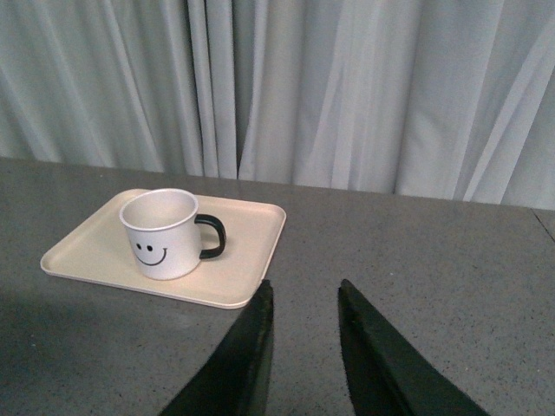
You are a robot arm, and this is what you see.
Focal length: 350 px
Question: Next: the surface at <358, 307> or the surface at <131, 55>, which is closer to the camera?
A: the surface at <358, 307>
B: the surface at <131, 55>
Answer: A

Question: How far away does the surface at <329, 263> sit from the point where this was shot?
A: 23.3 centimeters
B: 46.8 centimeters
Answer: B

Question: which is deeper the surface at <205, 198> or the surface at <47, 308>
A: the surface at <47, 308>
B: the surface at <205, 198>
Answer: B

